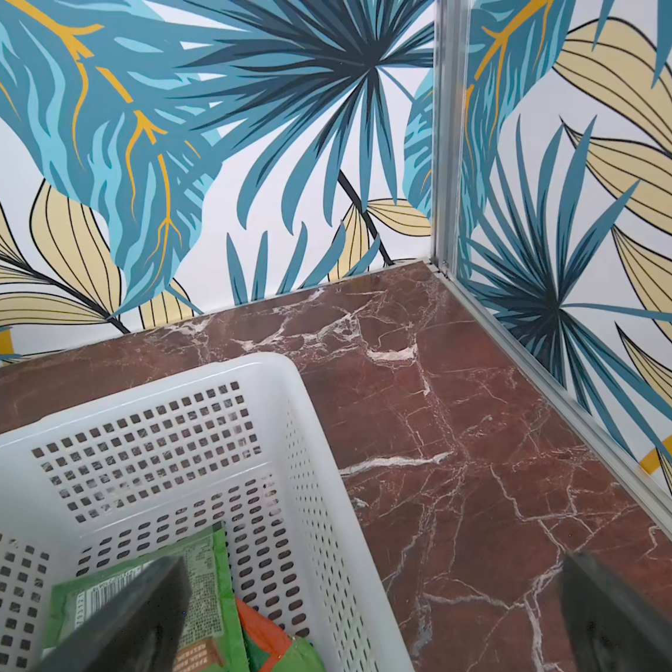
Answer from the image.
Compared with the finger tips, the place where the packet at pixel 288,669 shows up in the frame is lower.
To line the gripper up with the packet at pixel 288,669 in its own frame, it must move 20.8 cm down.
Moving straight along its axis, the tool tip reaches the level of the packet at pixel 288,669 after 8.3 cm.
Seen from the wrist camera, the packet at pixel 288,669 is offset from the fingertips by 5.6 cm to the left.
